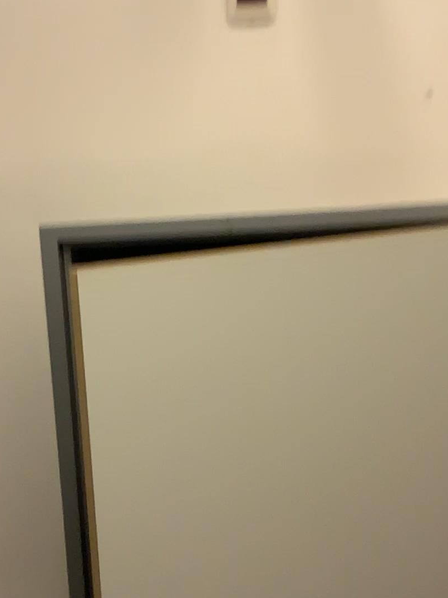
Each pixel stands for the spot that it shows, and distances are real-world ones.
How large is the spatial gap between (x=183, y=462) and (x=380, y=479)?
0.39 meters

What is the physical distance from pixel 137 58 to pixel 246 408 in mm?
668

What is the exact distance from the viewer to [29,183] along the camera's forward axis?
164cm

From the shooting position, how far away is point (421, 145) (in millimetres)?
1673

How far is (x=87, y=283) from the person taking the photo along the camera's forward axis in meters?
1.32

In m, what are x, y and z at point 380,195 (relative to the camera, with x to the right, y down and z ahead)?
(0.29, -0.19, 1.68)

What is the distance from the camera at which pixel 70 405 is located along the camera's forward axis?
5.28 ft

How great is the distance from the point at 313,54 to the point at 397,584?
0.98 metres

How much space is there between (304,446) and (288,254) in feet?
1.09

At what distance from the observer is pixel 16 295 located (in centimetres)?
169

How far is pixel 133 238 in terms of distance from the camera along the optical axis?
1383 millimetres

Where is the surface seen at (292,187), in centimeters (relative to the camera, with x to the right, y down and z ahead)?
(13, -21, 166)

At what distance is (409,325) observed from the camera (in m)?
1.58

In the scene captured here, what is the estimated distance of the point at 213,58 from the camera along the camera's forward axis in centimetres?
161

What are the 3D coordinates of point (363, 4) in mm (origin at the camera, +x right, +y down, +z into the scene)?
(252, -535, 1613)

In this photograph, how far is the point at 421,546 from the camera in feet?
5.46
